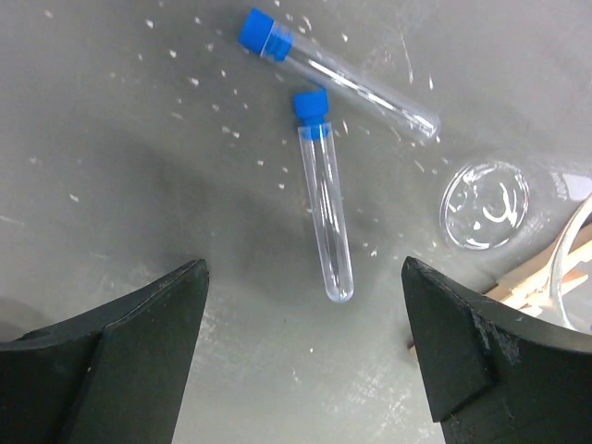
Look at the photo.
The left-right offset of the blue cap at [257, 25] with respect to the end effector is 0.6 inches left.
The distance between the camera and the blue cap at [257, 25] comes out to 4.8 inches.
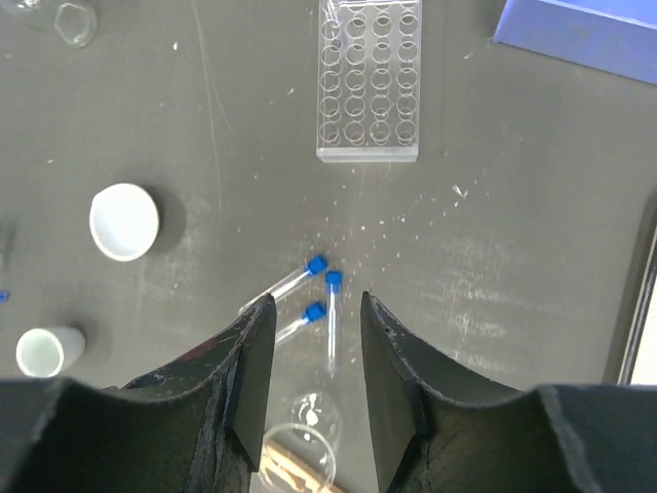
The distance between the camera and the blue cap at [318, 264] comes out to 13.1 inches.
